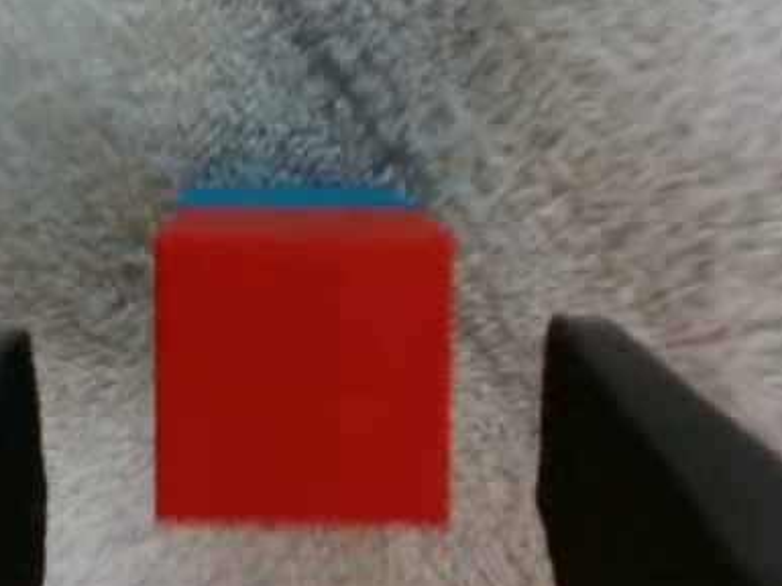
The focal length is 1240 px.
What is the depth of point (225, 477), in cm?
16.5
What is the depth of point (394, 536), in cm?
24.3
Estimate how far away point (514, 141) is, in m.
0.235
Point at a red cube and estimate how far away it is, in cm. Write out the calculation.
Pixel: (306, 371)
Endpoints: (155, 356), (451, 356)
Apparent size = 451 - 155 = 296 px
Physical size ≈ 3.9 cm
Depth = focal length × physical size / apparent size = 1240 × 3.9 / 296 = 16.3 cm
